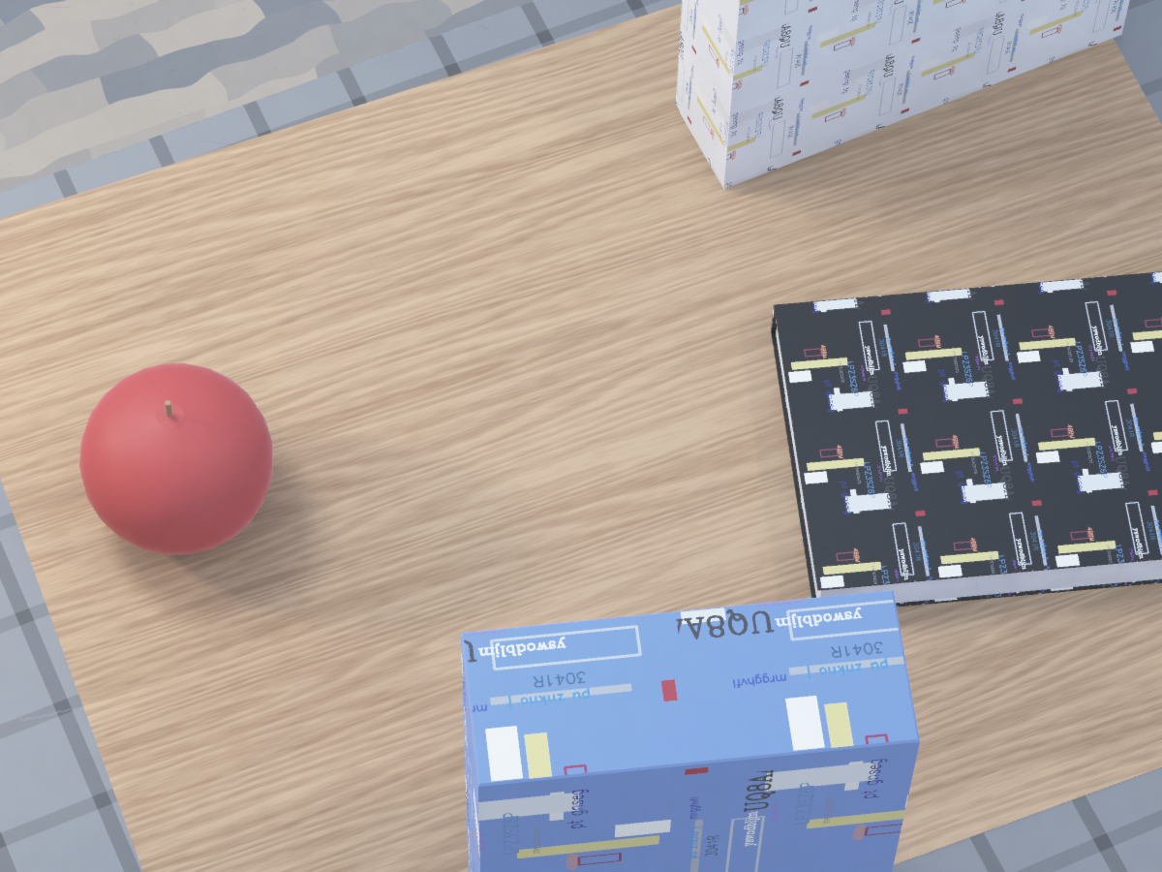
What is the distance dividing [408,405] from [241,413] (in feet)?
0.338

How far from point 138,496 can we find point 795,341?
0.987 feet

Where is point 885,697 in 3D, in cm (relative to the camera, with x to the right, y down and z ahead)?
(11.0, 9.4, 137.8)

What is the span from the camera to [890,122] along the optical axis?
1775mm

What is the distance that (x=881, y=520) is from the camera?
5.408ft

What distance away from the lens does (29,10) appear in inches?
104.95

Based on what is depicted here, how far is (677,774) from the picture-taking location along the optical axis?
137.1cm

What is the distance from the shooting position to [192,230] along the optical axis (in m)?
1.744

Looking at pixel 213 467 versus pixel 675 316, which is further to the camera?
pixel 675 316

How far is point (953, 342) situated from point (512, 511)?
0.209 meters

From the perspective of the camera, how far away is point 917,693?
163.5cm

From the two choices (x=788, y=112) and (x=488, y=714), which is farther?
(x=788, y=112)

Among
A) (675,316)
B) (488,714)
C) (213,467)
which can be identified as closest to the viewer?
(488,714)

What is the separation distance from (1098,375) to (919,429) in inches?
3.34

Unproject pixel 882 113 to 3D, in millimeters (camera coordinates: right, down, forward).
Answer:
(139, -148, 1765)

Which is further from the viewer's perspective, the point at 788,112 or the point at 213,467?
the point at 788,112

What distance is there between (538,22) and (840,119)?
15.6 centimetres

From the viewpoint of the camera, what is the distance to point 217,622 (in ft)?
5.402

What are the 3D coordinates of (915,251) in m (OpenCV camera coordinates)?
(0.152, -0.084, 1.744)

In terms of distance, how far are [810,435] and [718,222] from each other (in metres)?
0.132

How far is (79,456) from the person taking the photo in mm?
1636

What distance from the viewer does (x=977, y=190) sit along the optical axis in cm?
176.0

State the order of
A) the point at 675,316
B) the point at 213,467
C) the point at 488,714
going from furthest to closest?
the point at 675,316 > the point at 213,467 > the point at 488,714
